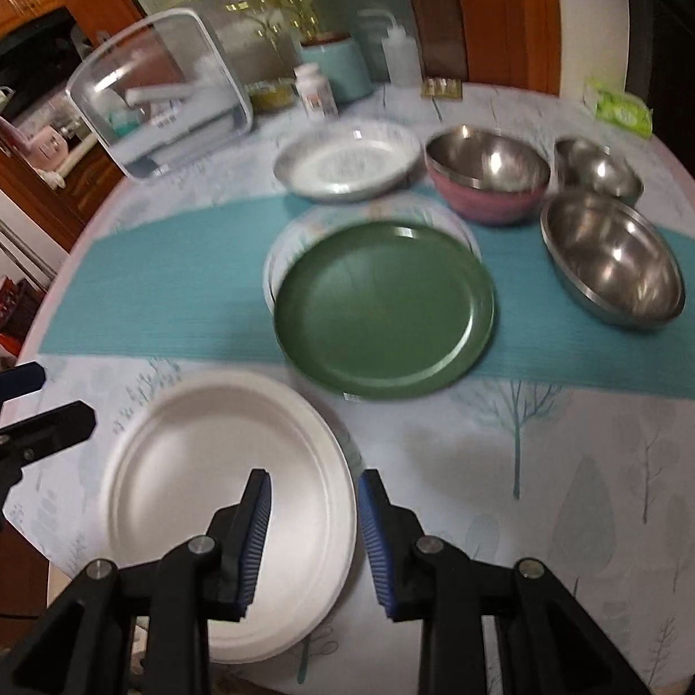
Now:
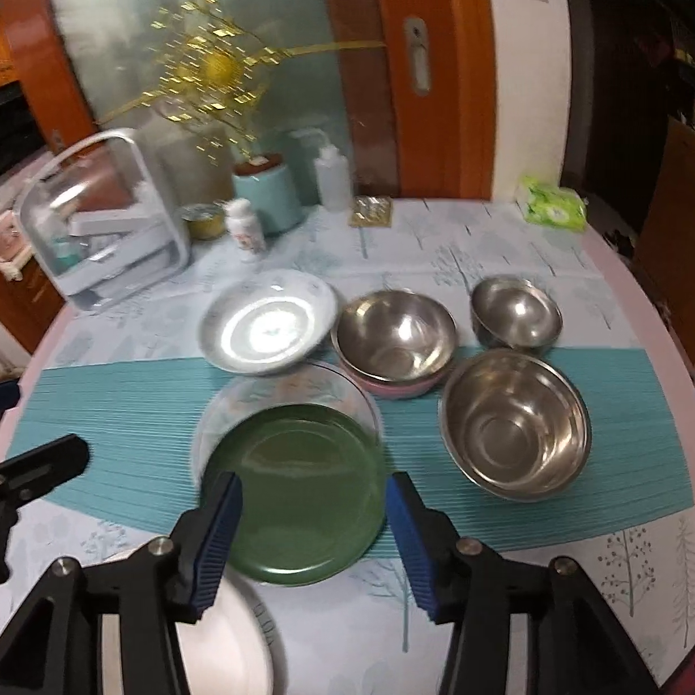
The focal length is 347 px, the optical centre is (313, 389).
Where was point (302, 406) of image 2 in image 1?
[390, 223]
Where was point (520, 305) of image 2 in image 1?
[601, 168]
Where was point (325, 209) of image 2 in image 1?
[394, 86]
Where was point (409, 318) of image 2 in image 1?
[497, 152]
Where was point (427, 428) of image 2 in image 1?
[524, 254]
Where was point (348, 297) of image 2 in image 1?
hidden
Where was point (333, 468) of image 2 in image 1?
[429, 280]
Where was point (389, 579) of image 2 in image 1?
[498, 404]
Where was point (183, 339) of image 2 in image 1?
[252, 184]
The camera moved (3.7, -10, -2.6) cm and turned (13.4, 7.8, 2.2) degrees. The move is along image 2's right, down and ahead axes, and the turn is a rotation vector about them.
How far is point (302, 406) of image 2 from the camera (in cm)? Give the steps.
Same point in image 1: (390, 223)
Lens distortion: too large to triangulate
Depth by eye ≈ 34.3 cm
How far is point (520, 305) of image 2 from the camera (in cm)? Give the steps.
Same point in image 1: (601, 168)
Lens distortion: too large to triangulate
Depth by eye ≈ 33.9 cm
